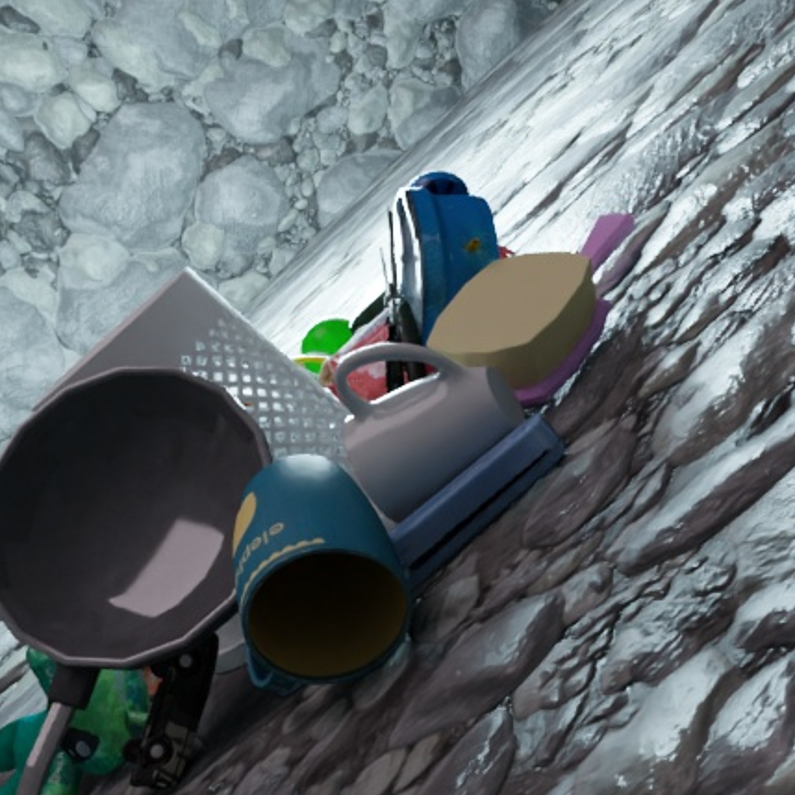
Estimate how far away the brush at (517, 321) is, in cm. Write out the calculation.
Edge pixels: (629, 215), (515, 395)
Real span parallel to the image plane ~ 13.7 cm
Span in the image = sqrt((629 - 515)**2 + (395 - 215)**2) = 213 px
Focal length ~ 1700 px
Depth = focal length * real span / span in the image = 1700 * 13.7 / 213 = 109.3 cm
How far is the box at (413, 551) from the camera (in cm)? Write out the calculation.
Edge pixels: (261, 687), (564, 447)
Real span parallel to the image plane ~ 21.1 cm
Span in the image = sqrt((564 - 261)**2 + (687 - 447)**2) = 387 px
Depth = focal length * real span / span in the image = 1700 * 21.1 / 387 = 92.7 cm
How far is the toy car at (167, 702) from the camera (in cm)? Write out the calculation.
Edge pixels: (203, 635), (164, 790)
Real span parallel to the image plane ~ 9.0 cm
Span in the image = sqrt((203 - 164)**2 + (790 - 635)**2) = 160 px
Depth = focal length * real span / span in the image = 1700 * 9.0 / 160 = 95.6 cm
